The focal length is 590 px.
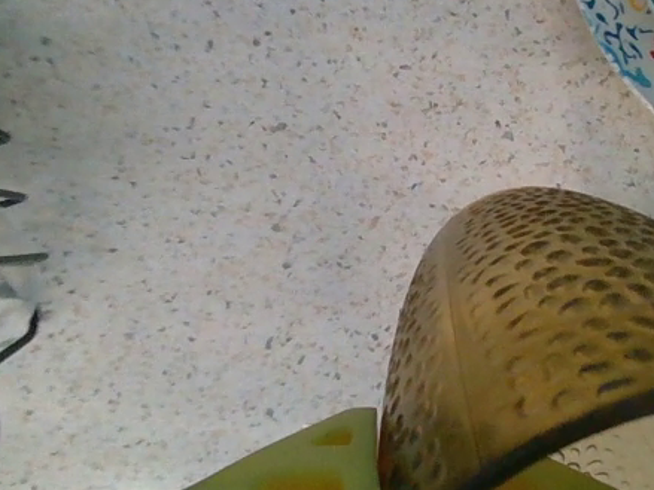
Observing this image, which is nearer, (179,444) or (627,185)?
(627,185)

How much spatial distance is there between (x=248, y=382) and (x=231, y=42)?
0.497ft

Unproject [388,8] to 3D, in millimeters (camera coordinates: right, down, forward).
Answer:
(27, -104, 251)

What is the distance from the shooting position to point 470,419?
0.201 ft

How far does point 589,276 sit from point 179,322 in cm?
22.6

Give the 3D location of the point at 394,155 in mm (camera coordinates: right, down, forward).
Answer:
(30, -40, 256)

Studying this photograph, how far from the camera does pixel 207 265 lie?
0.878 ft

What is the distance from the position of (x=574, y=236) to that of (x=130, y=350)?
0.23 m

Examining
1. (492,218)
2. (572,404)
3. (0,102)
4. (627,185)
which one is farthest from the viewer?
(0,102)

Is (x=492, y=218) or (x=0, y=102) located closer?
(x=492, y=218)

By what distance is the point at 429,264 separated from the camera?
10.9cm

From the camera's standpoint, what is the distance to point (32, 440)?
11.07 inches

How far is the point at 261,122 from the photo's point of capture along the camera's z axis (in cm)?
26.0

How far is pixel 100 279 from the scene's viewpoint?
27.2cm

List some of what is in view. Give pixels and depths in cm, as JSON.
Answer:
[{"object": "brown cup", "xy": [580, 323], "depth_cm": 6.2}, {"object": "squiggle-patterned plate", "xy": [617, 2], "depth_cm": 22.6}]

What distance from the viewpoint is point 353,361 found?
0.872 ft

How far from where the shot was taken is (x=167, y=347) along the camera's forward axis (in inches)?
10.72
